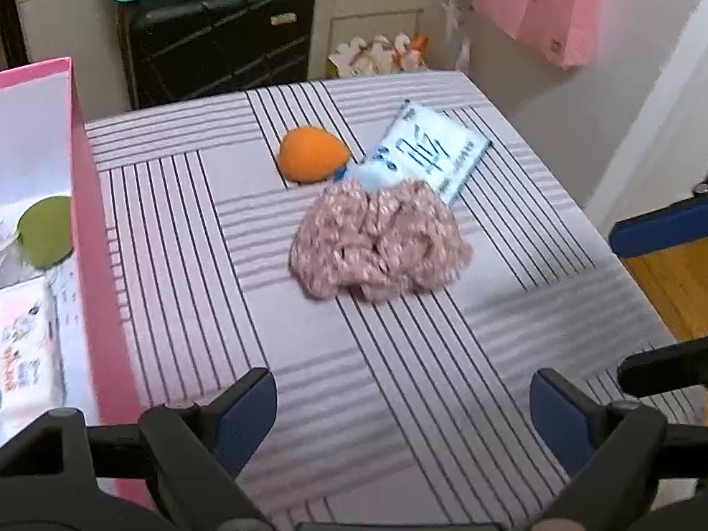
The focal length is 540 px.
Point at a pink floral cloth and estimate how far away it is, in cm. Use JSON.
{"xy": [389, 242], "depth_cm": 30.9}
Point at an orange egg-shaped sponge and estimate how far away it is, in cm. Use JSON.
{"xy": [313, 154], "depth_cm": 36.1}
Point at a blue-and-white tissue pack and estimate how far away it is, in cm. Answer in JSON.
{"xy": [425, 145], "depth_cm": 40.8}
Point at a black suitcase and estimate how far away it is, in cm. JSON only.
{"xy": [234, 34], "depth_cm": 83.1}
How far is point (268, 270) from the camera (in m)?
0.33
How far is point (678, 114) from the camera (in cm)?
90.4
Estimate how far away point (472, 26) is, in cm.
120.4
